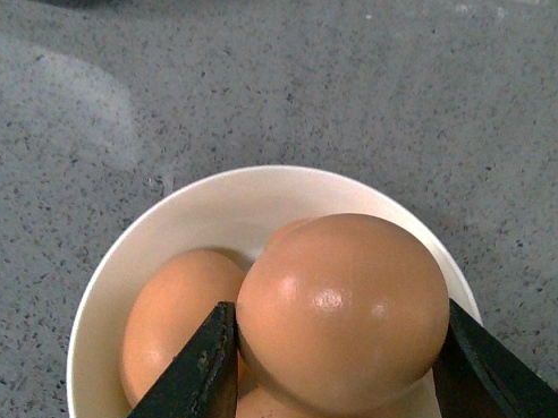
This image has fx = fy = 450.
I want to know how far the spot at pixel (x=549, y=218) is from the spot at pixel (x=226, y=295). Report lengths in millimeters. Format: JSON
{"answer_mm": 158}
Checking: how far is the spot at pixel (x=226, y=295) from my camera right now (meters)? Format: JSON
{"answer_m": 0.141}
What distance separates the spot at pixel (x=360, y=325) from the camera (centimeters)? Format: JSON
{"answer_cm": 8.0}
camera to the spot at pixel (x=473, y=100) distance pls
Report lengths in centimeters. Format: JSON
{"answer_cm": 24.7}
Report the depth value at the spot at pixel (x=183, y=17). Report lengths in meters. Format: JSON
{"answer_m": 0.281}
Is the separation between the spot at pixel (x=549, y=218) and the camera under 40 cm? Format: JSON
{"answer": true}
